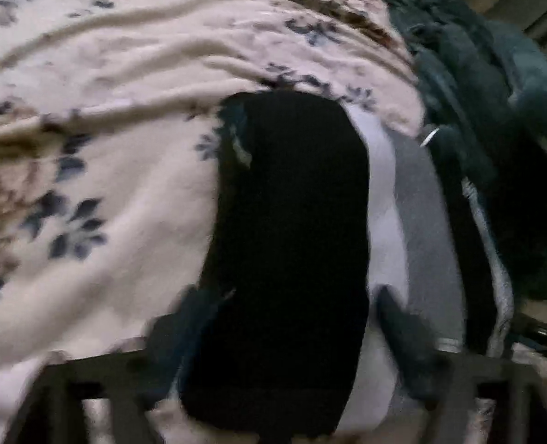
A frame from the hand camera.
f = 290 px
[request] Estimate depth: the spot at (393, 0). [millimetres]
[reply] 514 mm
[request] Quick sanity check: the spot at (265, 146) more than 64 mm out from the camera? (Y/N)
[reply] Y
[request] camera distance: the spot at (222, 95) less than the spot at (455, 148)? (Y/N)
[reply] Y
[request] More than 100 mm between the camera and the spot at (472, 246)? (Y/N)
[reply] Y
[request] Tell me the distance between the camera and the spot at (198, 257). [millimetres]
[reply] 186 mm
[request] Please tell me the depth of the spot at (119, 97) as seen from the camera. [millimetres]
[reply] 192 mm
[request] What distance is there between the spot at (198, 257) and the spot at (455, 148)? [millimetres]
[reply] 351 mm
[request] What's the spatial distance between the spot at (393, 0) and the spot at (119, 97)? [millimetres]
[reply] 717 mm
